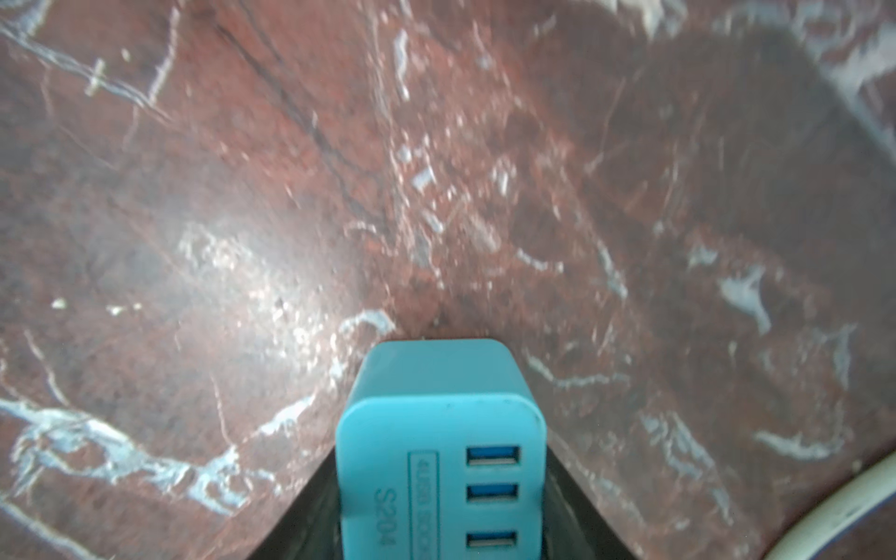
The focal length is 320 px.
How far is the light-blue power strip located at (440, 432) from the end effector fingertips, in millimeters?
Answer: 31 millimeters
